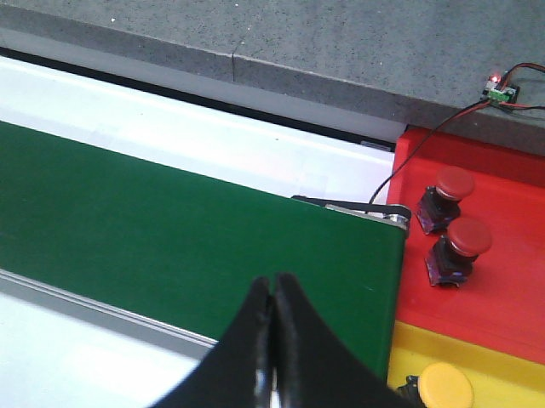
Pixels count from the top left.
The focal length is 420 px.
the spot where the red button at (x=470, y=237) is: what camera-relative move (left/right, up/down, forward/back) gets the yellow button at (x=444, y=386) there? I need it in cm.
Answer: 5.4 cm right, 9.5 cm up, 7.5 cm forward
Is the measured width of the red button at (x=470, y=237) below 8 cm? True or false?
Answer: True
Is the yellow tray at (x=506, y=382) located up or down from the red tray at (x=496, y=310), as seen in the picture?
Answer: Down
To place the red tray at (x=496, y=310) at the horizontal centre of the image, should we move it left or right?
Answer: Left
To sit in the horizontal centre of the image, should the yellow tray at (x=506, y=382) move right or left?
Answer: Left
